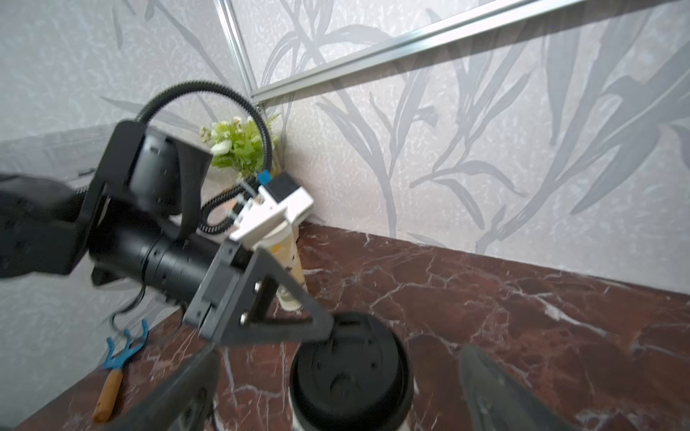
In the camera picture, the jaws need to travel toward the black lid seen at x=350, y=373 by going down.
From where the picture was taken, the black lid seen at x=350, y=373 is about six inches away.
